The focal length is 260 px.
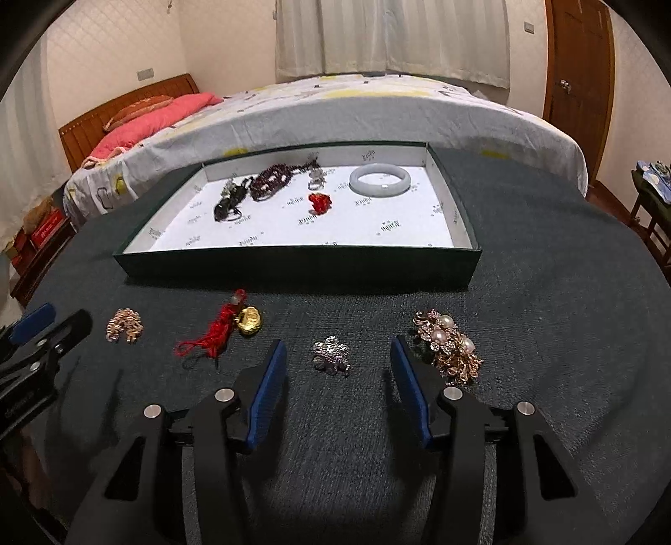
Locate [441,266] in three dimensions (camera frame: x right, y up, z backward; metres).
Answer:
(0.064, 0.009, -0.151)

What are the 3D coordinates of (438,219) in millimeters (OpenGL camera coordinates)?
(90, 56, -216)

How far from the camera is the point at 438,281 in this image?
0.530ft

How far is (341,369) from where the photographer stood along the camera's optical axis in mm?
135

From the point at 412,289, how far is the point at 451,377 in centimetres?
6.5

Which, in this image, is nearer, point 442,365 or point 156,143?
point 442,365

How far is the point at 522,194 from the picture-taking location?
0.240m

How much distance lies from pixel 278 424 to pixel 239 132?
59.2cm

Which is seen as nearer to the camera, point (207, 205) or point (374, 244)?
point (374, 244)

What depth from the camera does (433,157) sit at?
0.253 meters

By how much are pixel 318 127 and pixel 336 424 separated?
1.685 feet

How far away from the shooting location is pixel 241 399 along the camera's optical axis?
7.5 cm

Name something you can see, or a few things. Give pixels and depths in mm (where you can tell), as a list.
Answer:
- silver flower brooch [331,354]: 134 mm
- bangle [380,179]

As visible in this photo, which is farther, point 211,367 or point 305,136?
point 305,136

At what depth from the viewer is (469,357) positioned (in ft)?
0.396

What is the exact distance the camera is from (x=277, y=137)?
47.9 cm

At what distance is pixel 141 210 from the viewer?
0.330 metres

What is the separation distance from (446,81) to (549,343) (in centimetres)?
182.2
